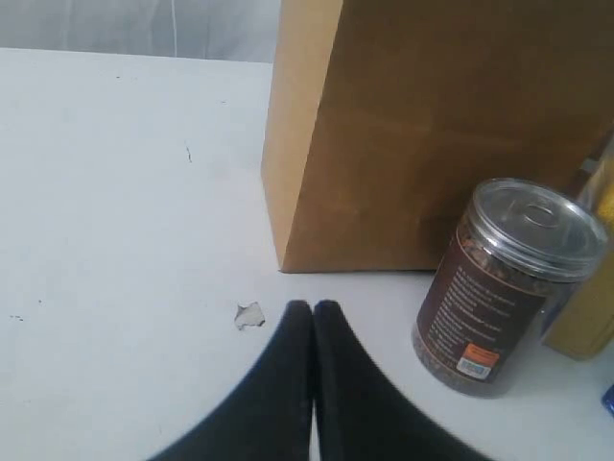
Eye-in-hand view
The bag at pixel (432,126) and the scrap at pixel (250,315) sit about 6.8 in from each other.
The longest visible dimension of the can at pixel (508,282) is 5.4 in.
The camera depth at the scrap at pixel (250,315) is 12.8 in.
